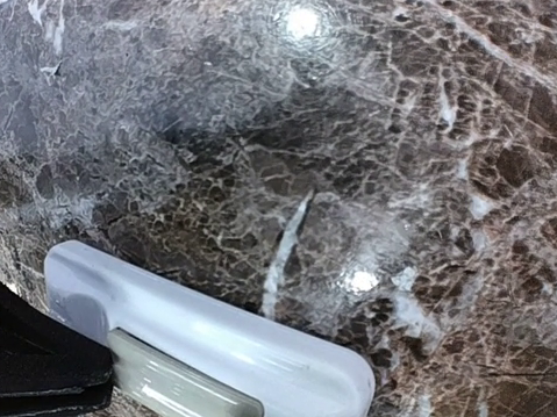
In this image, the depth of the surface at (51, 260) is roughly 0.13 m.
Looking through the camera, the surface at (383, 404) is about 0.10 m away.
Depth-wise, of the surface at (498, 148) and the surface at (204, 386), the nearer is the surface at (498, 148).
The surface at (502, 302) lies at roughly 0.08 m from the camera.
